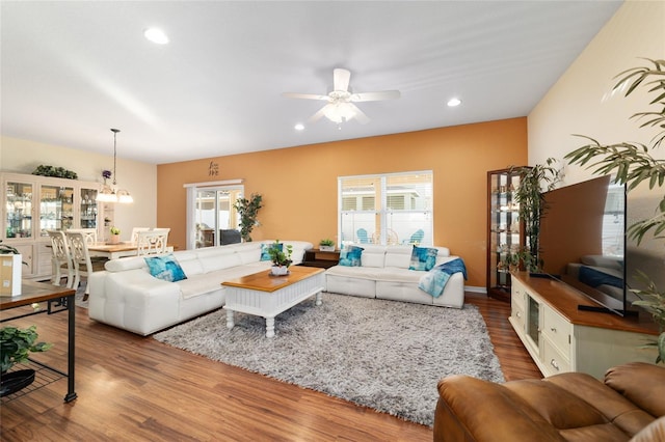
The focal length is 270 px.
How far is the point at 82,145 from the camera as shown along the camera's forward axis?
5.53 m

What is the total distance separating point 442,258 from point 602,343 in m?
2.65

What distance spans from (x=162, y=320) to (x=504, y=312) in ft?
13.4

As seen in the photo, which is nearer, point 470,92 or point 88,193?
point 470,92

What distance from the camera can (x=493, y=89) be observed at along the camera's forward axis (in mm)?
3264

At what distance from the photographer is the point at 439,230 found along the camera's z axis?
464 centimetres

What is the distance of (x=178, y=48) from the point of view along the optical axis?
2451 mm

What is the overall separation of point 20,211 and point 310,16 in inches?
252

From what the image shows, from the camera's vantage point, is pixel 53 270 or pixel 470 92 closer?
pixel 470 92

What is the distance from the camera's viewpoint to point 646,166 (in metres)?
1.06

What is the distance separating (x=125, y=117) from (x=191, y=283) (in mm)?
2836

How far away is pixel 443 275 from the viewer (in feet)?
11.7

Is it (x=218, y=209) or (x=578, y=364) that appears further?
(x=218, y=209)

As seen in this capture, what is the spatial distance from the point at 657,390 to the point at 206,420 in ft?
7.34

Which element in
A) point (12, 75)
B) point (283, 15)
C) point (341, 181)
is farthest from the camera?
point (341, 181)

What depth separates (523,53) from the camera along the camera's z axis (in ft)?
8.35

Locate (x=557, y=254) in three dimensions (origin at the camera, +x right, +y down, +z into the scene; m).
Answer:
(2.04, 0.31, 2.43)

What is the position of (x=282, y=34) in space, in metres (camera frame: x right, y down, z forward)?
(-0.43, -1.59, 2.27)

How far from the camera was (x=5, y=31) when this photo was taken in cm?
224

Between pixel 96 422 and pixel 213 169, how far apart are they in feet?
19.4

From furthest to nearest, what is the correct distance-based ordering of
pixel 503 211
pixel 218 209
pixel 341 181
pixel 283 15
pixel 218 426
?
pixel 218 209 > pixel 341 181 > pixel 503 211 > pixel 283 15 > pixel 218 426

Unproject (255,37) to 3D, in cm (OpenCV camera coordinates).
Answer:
(-67, -159, 231)

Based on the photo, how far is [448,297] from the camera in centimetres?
358
